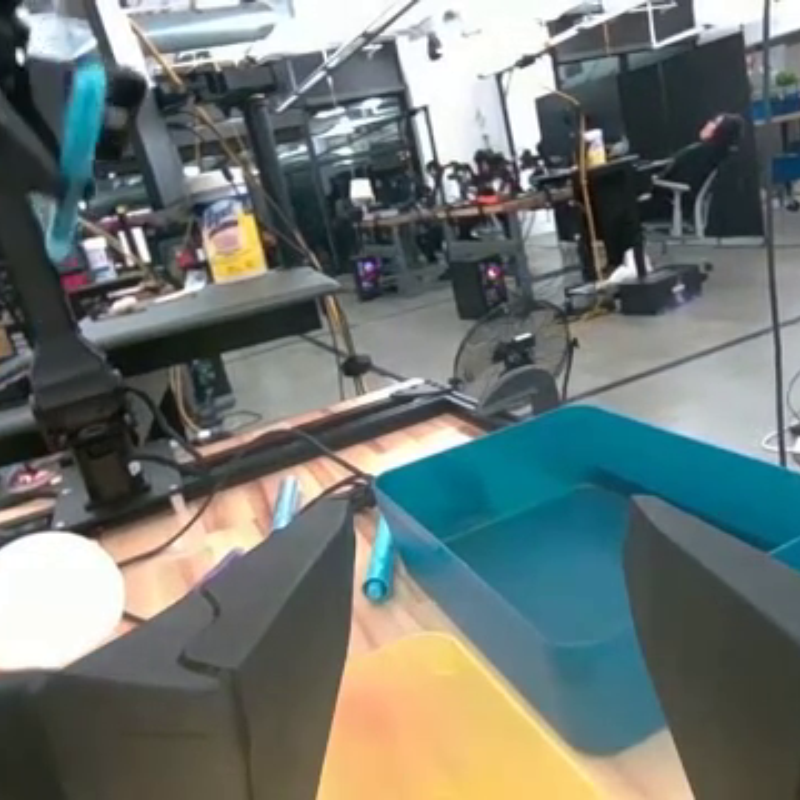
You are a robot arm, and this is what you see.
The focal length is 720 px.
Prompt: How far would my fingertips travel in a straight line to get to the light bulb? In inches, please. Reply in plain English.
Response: Approximately 9.6 in.

